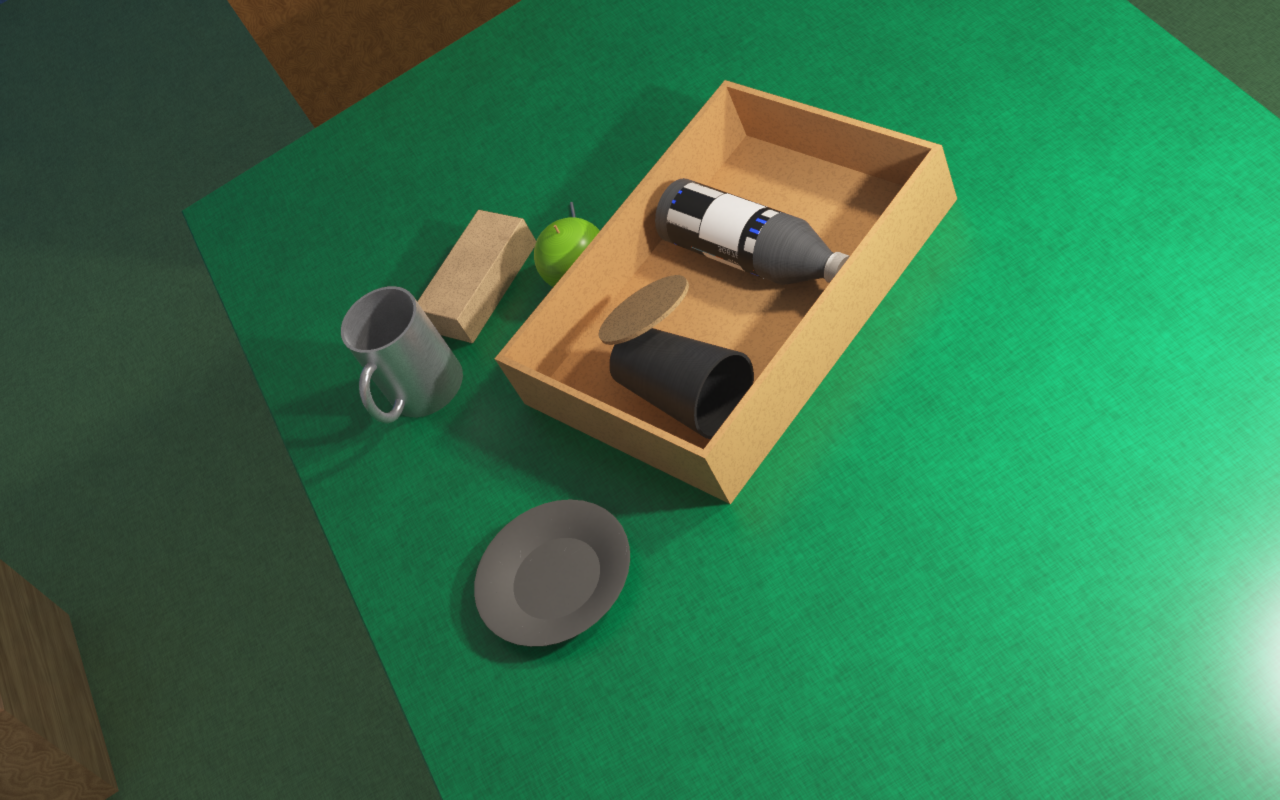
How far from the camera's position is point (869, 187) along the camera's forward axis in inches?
65.74

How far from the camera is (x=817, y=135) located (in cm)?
168.1

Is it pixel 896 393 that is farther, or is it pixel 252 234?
pixel 252 234

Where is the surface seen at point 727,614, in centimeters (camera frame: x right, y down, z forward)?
(7.4, 18.2, 144.5)

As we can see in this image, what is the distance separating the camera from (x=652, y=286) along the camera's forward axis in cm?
161.1

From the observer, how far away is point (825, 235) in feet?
5.42

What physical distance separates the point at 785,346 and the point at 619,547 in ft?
0.75

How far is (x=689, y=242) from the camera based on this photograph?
165.5 cm

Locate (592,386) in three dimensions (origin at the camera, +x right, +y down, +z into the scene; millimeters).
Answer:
(-46, -13, 1640)

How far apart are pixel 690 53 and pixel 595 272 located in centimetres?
35.1

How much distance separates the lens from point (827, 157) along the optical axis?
1.70 metres

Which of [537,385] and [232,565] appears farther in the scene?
[232,565]

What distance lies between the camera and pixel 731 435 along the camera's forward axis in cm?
147.2

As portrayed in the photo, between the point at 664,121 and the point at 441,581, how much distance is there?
1.882ft

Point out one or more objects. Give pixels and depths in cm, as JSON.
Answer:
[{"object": "coaster", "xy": [643, 309], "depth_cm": 157.6}, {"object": "box", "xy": [476, 274], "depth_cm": 173.0}]

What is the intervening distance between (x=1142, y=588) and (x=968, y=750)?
0.618ft

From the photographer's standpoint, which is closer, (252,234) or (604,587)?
(604,587)

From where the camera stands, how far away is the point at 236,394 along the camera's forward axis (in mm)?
3134
